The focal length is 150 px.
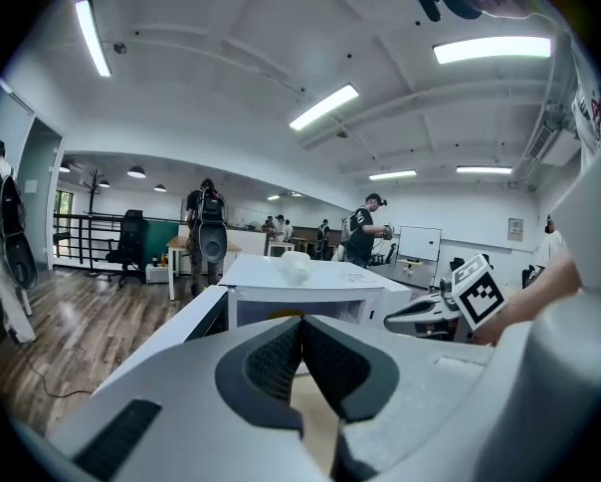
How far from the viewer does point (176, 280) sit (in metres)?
2.225

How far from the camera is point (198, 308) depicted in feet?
0.549

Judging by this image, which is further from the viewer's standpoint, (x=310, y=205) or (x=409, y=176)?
(x=310, y=205)

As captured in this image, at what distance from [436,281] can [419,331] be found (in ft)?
16.360

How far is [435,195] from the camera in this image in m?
3.479

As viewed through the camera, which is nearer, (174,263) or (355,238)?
(355,238)

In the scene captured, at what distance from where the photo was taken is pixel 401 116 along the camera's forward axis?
2.042m

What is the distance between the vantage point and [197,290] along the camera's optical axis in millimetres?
1598

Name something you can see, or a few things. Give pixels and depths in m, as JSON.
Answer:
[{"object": "microwave", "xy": [313, 282], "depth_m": 0.318}]

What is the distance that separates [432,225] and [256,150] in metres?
5.137

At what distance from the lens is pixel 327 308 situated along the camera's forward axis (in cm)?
46.2

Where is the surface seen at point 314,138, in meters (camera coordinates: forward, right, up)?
(3.254, 0.346, 2.501)

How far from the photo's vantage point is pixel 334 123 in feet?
8.840

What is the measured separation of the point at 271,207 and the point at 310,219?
5.335 ft

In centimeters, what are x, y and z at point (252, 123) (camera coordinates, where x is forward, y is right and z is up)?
(281.2, -109.9, 264.3)

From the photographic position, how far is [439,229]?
10.994 feet

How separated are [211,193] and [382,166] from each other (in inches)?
166.07
